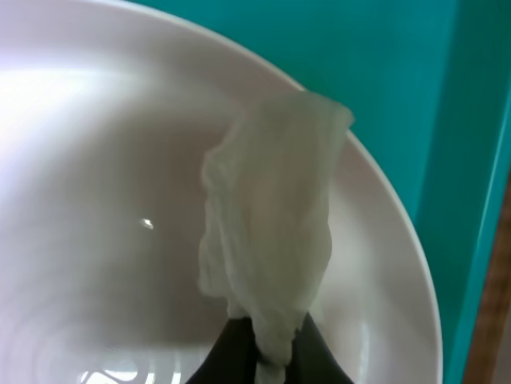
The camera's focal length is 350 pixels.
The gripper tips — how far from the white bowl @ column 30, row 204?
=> Around 69 millimeters
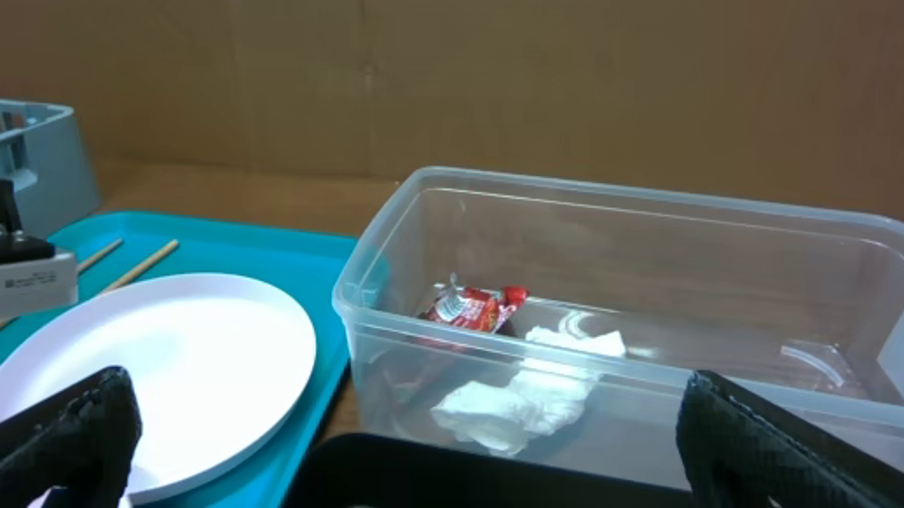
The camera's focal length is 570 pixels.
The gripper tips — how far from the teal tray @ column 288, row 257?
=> Around 404 millimeters
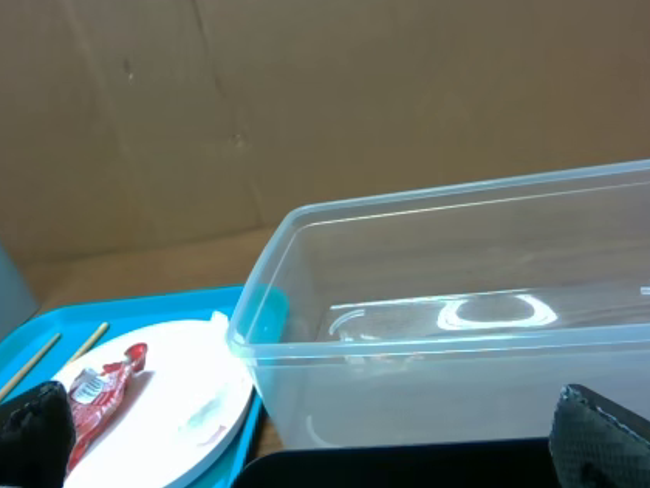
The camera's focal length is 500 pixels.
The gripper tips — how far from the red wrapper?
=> Around 345 millimeters
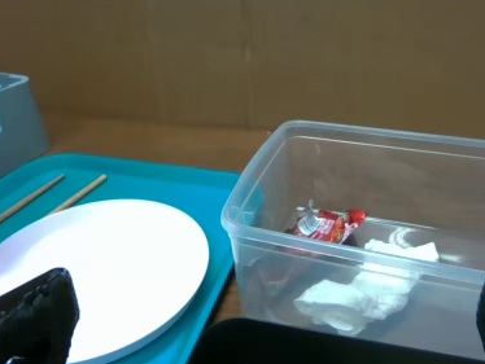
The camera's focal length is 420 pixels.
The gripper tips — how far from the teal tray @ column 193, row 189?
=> Around 397 millimeters
